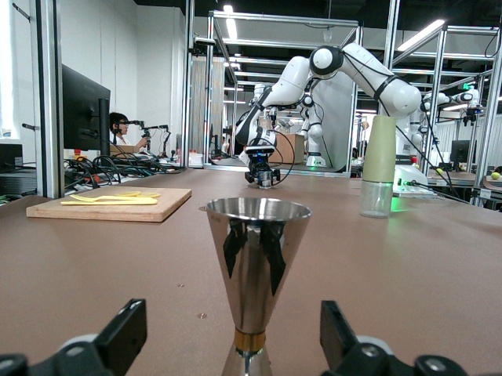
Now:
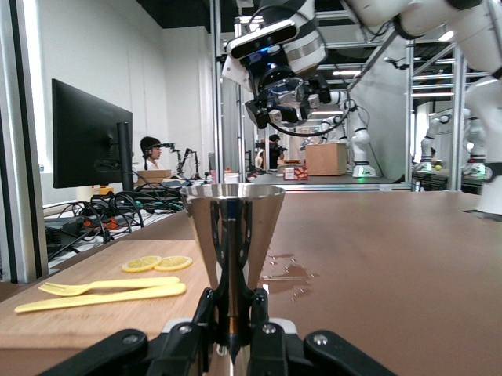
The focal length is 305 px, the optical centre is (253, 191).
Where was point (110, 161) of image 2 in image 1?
[91, 131]
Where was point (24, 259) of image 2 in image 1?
[53, 184]
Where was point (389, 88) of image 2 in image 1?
[342, 89]
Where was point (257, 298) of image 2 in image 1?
on the gripper
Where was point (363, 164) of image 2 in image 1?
[316, 154]
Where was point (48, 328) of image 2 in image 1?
[83, 210]
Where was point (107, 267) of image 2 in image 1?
[105, 194]
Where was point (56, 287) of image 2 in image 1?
[80, 197]
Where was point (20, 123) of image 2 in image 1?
[55, 97]
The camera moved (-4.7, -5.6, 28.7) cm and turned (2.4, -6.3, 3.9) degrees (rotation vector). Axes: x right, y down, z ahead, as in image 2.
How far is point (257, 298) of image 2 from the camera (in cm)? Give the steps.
Same point in image 1: it moves with the camera, so can't triangulate
Depth: about 14.6 cm
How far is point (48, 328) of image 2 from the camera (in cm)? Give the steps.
Same point in image 1: (83, 210)
Lens distortion: small
Corrected for the turn = (83, 210) rotated by (-2.4, 6.3, -3.9) degrees = (126, 231)
Disparity in y = 231 - 328 = -97 px
Pixels from centre = 231 - 191 = 40 px
Depth = (focal length * move down - pixels from centre * move ahead) / disparity = (305 * (-5.6) - 40 * 28.7) / (-97) = (-1708 - 1148) / (-97) = -2856 / (-97) = 29.4 cm
